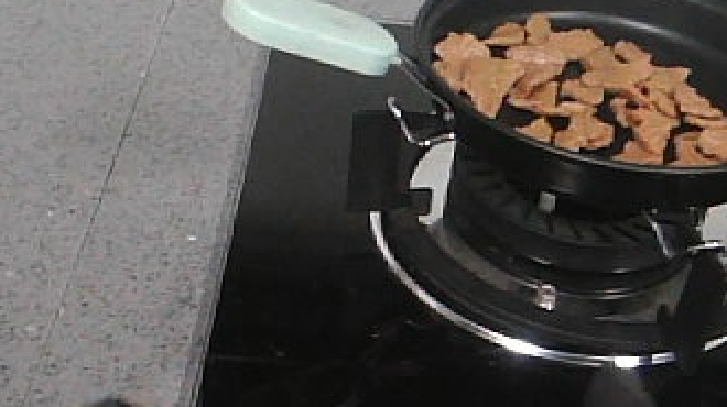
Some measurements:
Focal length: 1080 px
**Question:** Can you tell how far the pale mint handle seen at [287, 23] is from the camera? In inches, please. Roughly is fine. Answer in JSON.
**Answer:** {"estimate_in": 14}

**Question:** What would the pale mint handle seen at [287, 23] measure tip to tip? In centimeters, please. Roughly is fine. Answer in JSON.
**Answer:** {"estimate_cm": 6}

